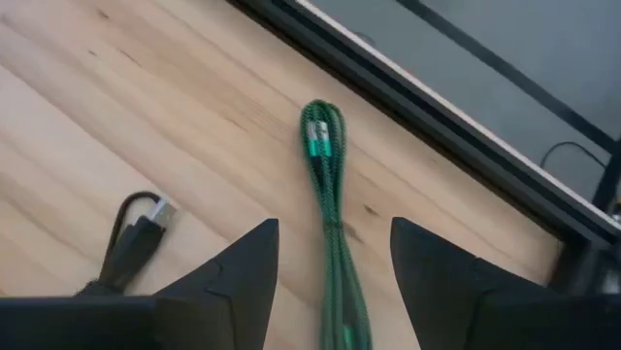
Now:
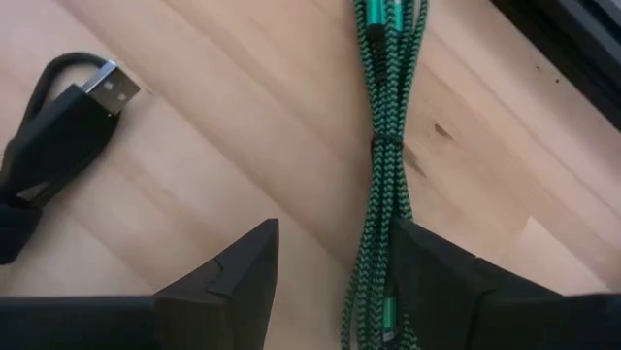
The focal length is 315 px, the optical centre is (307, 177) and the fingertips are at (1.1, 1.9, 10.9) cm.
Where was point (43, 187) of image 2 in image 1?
[124, 278]
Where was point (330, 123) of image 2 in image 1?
[295, 216]
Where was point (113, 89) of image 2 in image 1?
[163, 214]
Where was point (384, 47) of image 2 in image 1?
[322, 167]
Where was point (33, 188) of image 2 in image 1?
[119, 279]
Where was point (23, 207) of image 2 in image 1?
[114, 291]
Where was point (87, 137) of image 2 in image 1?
[149, 244]
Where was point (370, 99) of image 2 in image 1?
[318, 198]
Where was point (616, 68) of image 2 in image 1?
[477, 162]
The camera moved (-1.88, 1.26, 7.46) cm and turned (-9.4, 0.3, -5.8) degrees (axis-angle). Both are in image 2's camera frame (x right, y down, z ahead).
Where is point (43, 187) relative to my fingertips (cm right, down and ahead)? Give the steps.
In image 1: (124, 278)
Lens distortion: small
With the camera's turn undone = (124, 278) rotated by (9.4, -0.3, 5.8) degrees = (121, 205)
Parallax in x = 121 − 43 = 78 px
Pixels from centre = 121 − 307 = -186 px
Depth = (focal length × move right − pixels from centre × move ahead) / parallax = (315 × (-1.88) − (-186) × 7.46) / 78 = (-592.2 − (-1387.56)) / 78 = 795.36 / 78 = 10.2 cm
Right of the camera ≈ -8.7 cm
Down from the camera ≈ 0.3 cm
From the fingertips = (right, down, depth) − fingertips = (-8.7, 0.3, 10.2) − (1.1, 1.9, 10.9) = (-9.8, -1.6, -0.7) cm
If I closed now, would that point be between the fingertips? no
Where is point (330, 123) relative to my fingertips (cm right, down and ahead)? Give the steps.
In image 1: (295, 216)
Lens distortion: small
With the camera's turn undone = (295, 216) rotated by (9.4, -0.3, 5.8) degrees = (292, 163)
Parallax in y = 163 − 123 = 40 px
Pixels from centre = 163 − 177 = -14 px
Depth = (focal length × move down − pixels from centre × move ahead) / parallax = (315 × 1.26 − (-14) × 7.46) / 40 = (396.9 − (-104.44)) / 40 = 501.34 / 40 = 12.5 cm
Right of the camera = (x − centre x) × depth / focal length = (330 − 307) × 12.5 / 315 = 0.9 cm
Down from the camera = (y − centre y) × depth / focal length = (123 − 177) × 12.5 / 315 = -2.1 cm
From the fingertips = (right, down, depth) − fingertips = (0.9, -2.1, 12.5) − (1.1, 1.9, 10.9) = (-0.2, -4.0, 1.6) cm
If I closed now, would that point be between the fingertips? no
